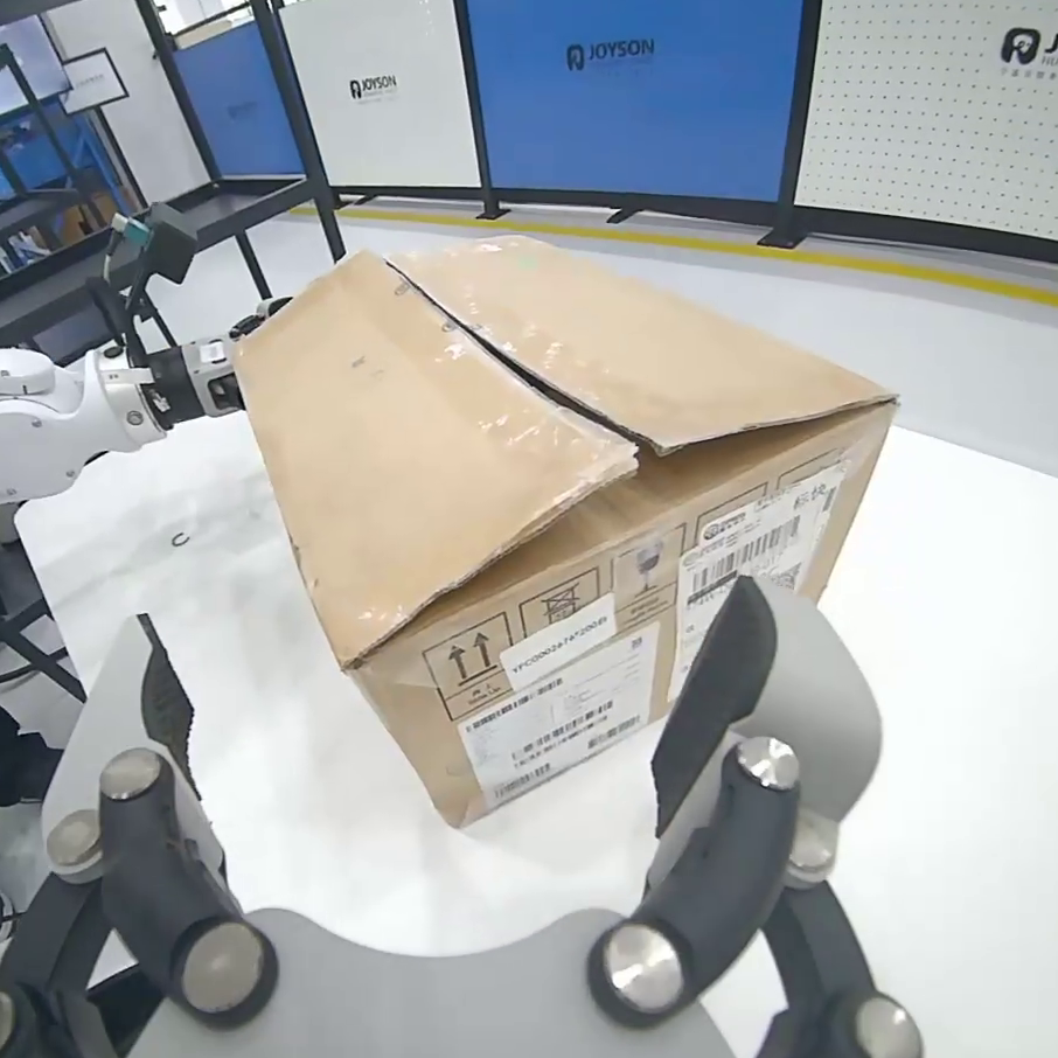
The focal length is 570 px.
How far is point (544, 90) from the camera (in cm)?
230.8
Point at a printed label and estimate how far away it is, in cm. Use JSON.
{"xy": [556, 723], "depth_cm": 27.0}
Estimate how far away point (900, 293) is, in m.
1.671
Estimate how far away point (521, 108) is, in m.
2.428
